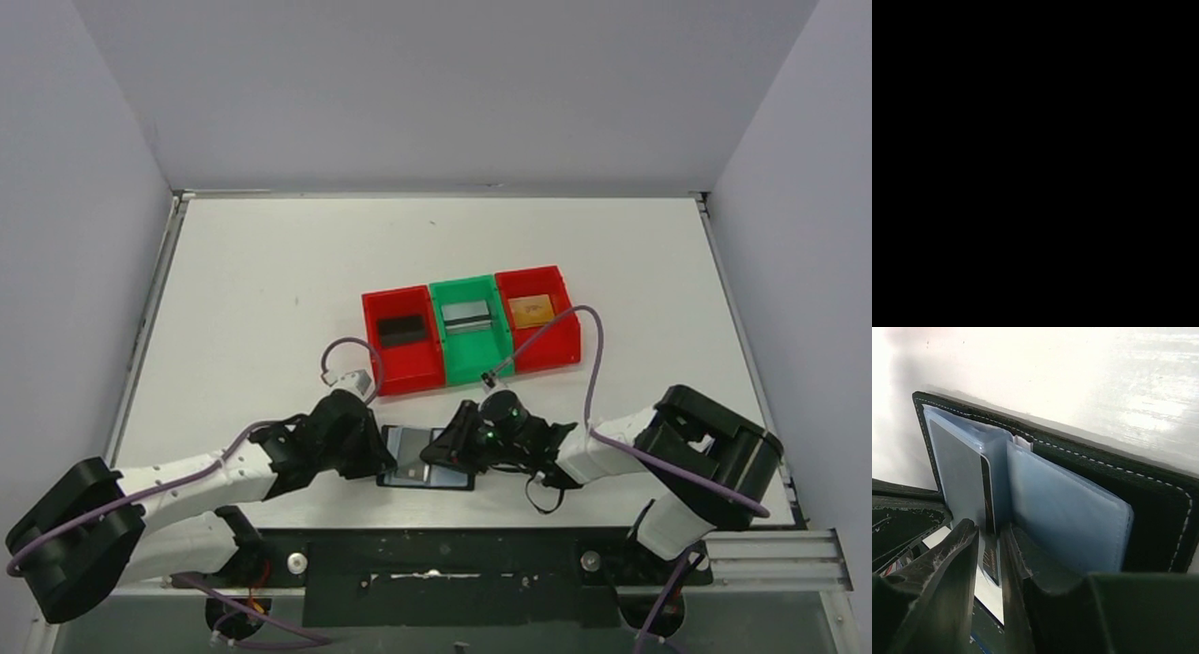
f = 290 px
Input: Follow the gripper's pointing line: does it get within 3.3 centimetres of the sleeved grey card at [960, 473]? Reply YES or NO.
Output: YES
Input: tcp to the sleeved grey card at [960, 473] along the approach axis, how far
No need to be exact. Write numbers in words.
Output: Two centimetres
